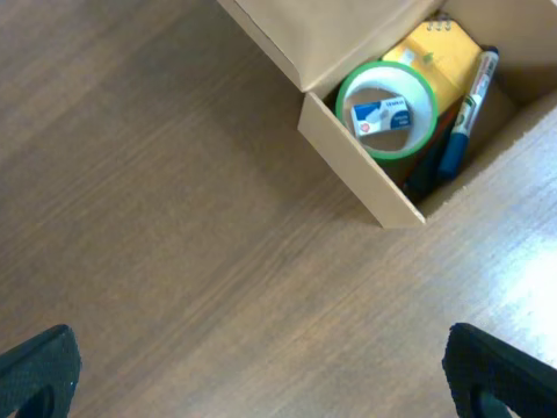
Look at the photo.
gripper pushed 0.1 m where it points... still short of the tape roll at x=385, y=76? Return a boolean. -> True
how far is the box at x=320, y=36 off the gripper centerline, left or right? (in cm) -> 4.1 cm right.
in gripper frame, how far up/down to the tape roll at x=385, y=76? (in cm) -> 3.0 cm up.
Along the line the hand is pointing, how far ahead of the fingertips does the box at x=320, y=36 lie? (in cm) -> About 24.6 cm.
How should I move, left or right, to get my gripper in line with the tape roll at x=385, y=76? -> Right.
